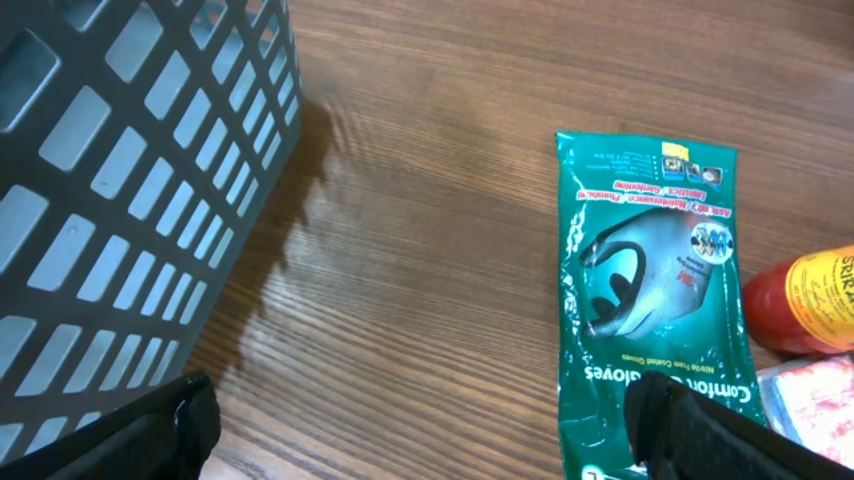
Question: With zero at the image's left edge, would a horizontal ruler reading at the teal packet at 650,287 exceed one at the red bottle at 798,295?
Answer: No.

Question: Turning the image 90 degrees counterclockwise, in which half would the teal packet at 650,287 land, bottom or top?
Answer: Top.

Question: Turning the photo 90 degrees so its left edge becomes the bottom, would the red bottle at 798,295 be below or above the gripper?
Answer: Above.

